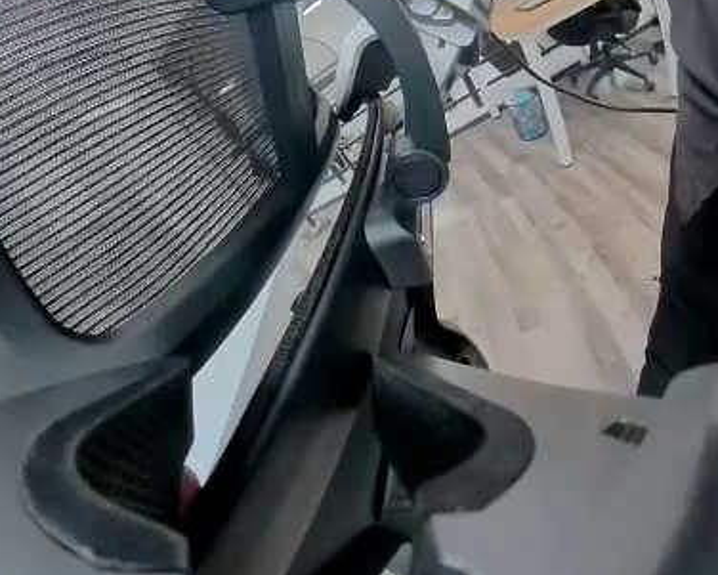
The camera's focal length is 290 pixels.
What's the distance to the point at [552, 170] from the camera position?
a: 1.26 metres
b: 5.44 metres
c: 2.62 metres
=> a
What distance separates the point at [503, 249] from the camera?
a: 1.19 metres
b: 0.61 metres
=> a
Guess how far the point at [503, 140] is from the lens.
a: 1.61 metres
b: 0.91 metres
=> a
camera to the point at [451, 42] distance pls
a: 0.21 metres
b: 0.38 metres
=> a
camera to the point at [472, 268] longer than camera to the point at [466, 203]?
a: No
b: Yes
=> a
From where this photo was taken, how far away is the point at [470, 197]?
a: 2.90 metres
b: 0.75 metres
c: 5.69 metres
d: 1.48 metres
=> d
